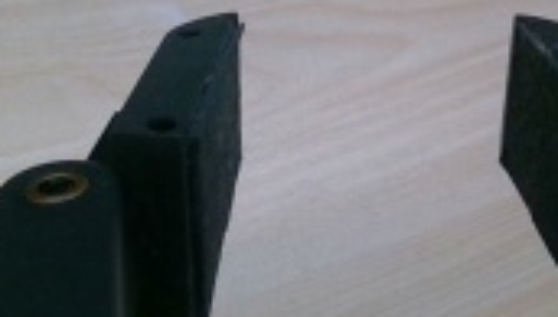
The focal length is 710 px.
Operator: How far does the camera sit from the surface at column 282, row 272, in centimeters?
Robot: 21.3 cm
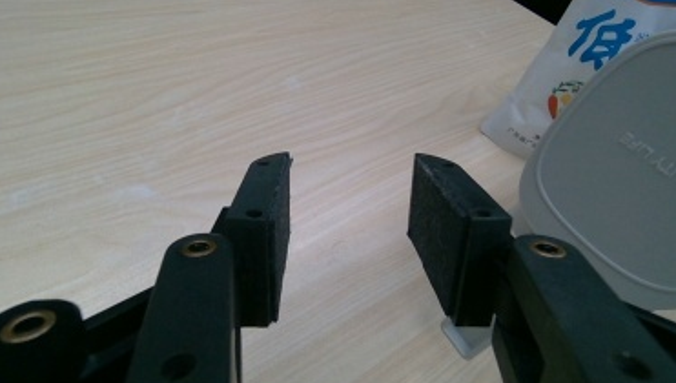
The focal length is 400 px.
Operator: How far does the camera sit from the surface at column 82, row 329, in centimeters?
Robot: 6.0 cm
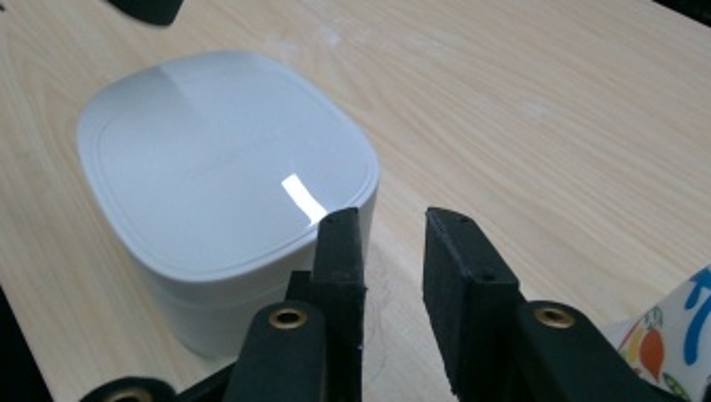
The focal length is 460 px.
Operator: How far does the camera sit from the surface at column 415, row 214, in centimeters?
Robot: 27.0 cm
